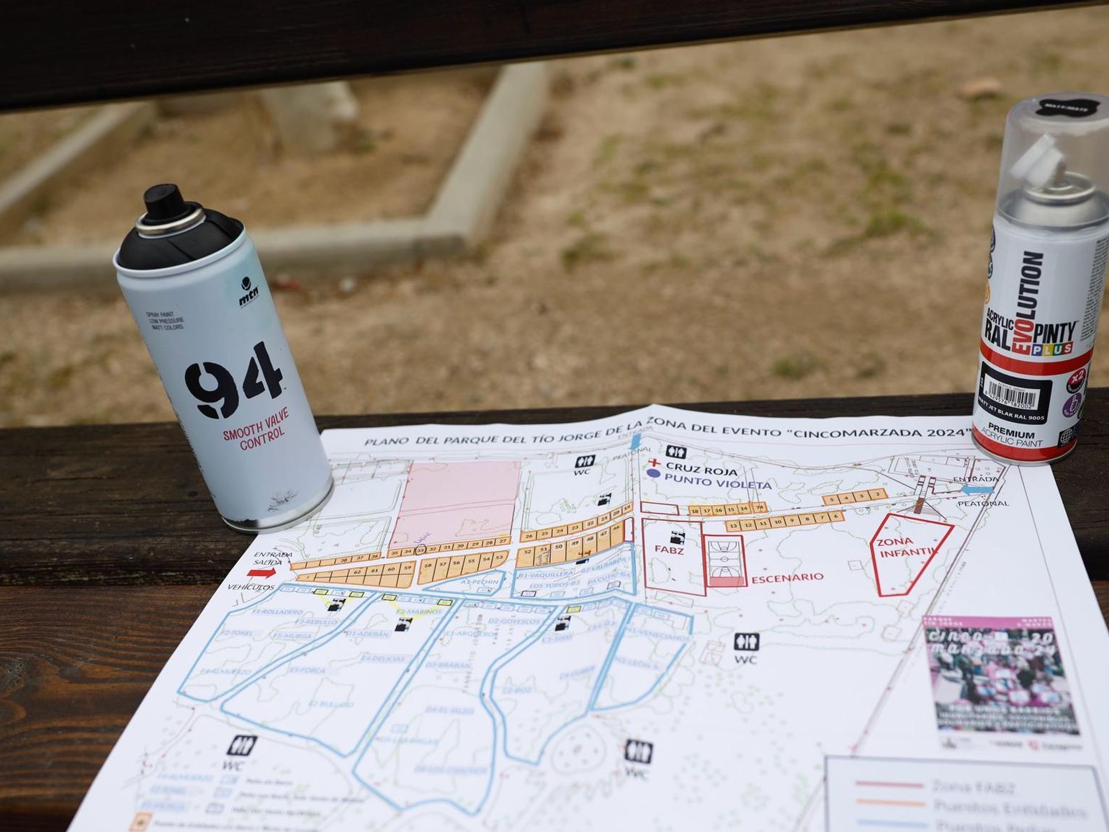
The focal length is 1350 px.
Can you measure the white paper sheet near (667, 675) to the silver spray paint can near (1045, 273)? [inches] 10.4 inches
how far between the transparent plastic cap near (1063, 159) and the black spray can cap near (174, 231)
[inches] 16.7 inches
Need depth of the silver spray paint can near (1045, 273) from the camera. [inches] 25.4 inches
